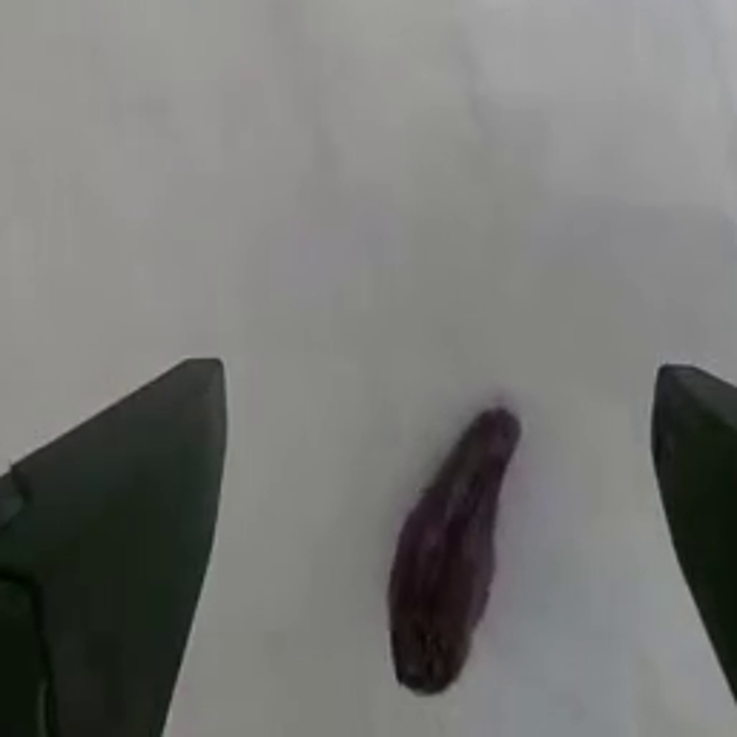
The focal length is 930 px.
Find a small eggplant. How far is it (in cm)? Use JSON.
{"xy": [448, 546], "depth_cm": 19.0}
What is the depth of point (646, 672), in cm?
20.1
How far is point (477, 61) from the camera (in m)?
0.196
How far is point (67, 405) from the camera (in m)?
0.215
